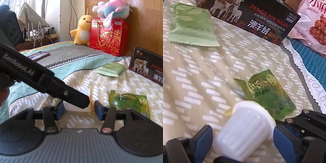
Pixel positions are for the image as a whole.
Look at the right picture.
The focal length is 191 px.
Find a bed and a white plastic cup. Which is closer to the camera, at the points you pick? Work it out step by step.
Bed: pixel (190, 75), depth: about 19.2 cm
White plastic cup: pixel (244, 134), depth: about 14.9 cm
Compare the depths: 14.9 < 19.2
Closer to the camera: white plastic cup
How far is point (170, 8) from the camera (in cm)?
26.0
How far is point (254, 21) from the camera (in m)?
0.36
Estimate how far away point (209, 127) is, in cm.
13.6
